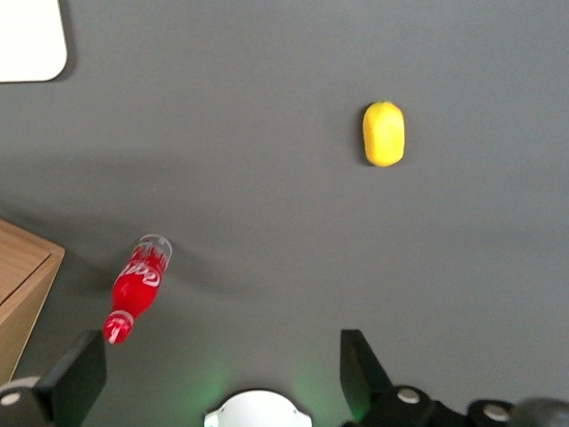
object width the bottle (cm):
5.2
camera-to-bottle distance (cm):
47.5
